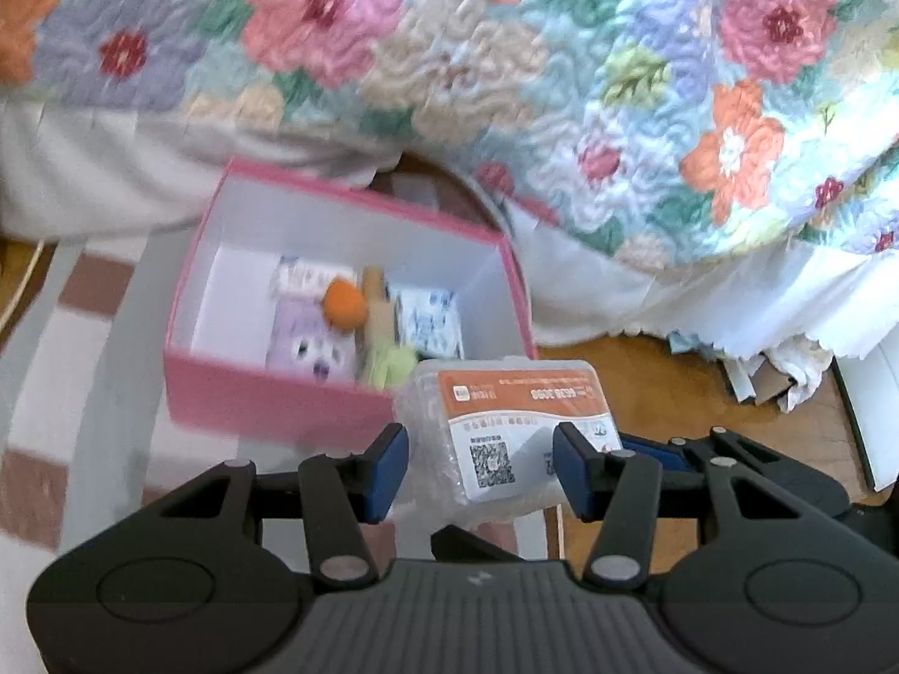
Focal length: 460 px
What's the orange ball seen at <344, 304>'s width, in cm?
4.3 centimetres

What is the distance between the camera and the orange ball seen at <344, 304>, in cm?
39.9 centimetres

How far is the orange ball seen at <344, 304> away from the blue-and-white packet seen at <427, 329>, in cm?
9.8 centimetres

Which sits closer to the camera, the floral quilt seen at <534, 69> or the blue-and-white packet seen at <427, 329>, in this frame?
The floral quilt

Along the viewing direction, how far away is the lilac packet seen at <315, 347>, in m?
0.368 metres

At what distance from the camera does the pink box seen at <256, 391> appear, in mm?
271 millimetres

